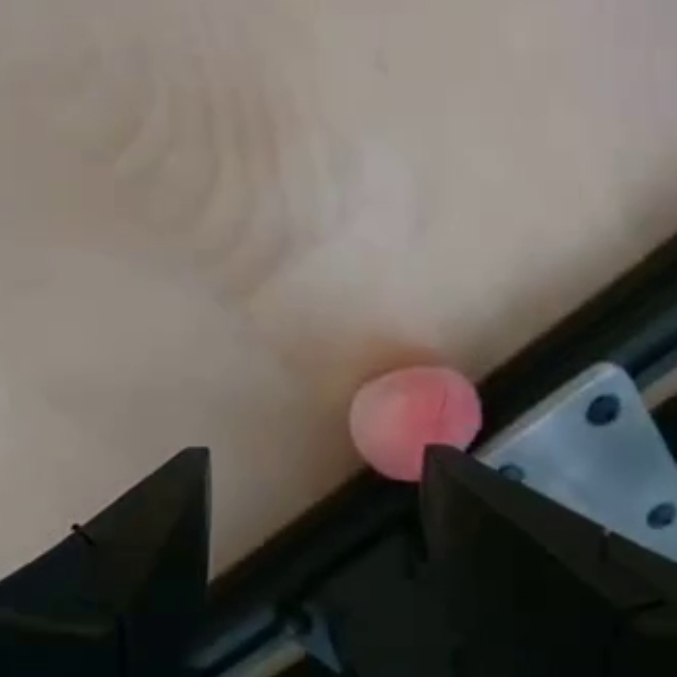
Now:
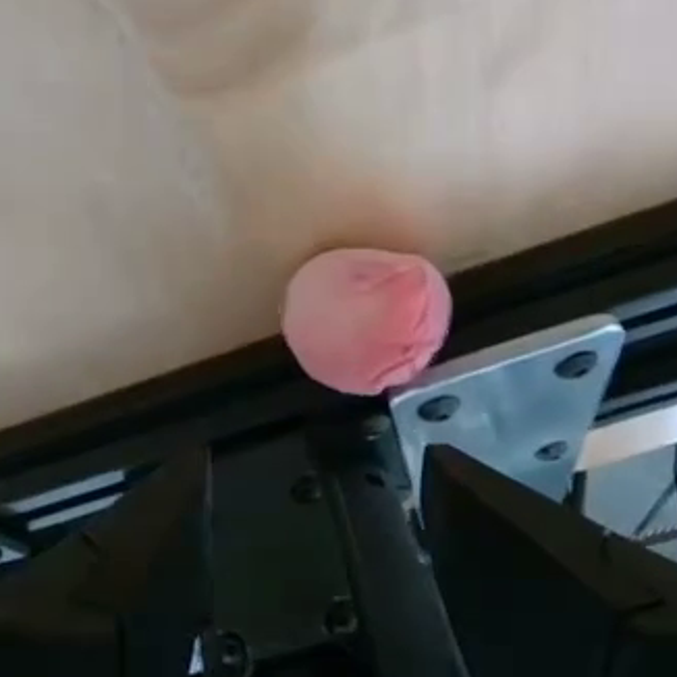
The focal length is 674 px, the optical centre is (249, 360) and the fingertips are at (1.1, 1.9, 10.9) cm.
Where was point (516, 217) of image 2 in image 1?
[500, 319]
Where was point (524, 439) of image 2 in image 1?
[622, 506]
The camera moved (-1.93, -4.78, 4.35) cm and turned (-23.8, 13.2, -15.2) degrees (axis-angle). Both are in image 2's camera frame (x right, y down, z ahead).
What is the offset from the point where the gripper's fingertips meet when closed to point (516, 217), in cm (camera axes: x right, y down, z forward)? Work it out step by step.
Match in image 1: (500, 319)
Lens distortion: small
Corrected for the turn = (500, 319) rotated by (23.8, -13.2, 15.2) degrees = (390, 80)
Disparity in y = 80 − 217 = -137 px
Pixels from centre = 80 − 360 = -280 px
Depth = (focal length × move down − pixels from centre × move ahead) / disparity = (674 × (-4.78) − (-280) × 4.35) / (-137) = (-3221.72 − (-1218)) / (-137) = -2003.72 / (-137) = 14.6 cm
Right of the camera = (x − centre x) × depth / focal length = (516 − 249) × 14.6 / 674 = 5.8 cm
Down from the camera = (y − centre y) × depth / focal length = (217 − 360) × 14.6 / 674 = -3.1 cm
From the fingertips = (right, down, depth) − fingertips = (5.8, -3.1, 14.6) − (1.1, 1.9, 10.9) = (4.7, -5.0, 3.7) cm
Would closing now pinch that exact spot? no
